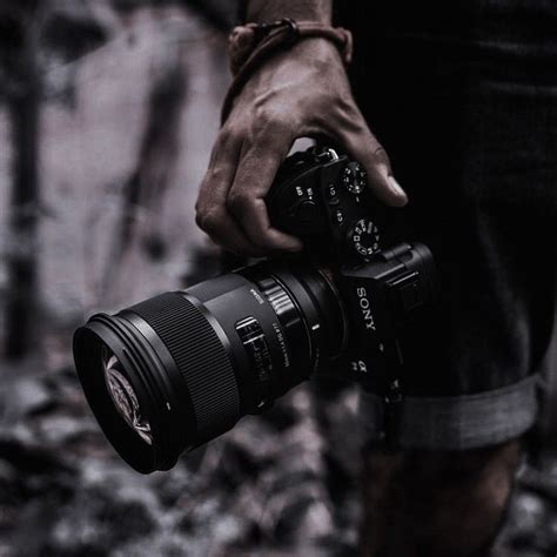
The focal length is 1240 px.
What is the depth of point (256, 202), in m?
0.68
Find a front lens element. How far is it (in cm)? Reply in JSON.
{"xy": [125, 397], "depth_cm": 66.8}
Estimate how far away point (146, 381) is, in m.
0.63
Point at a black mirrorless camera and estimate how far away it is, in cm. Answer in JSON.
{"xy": [261, 321], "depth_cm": 68.5}
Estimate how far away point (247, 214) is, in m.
0.68
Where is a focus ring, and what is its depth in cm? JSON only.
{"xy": [195, 360], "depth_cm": 65.4}
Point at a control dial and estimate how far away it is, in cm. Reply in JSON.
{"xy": [364, 237], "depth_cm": 72.5}
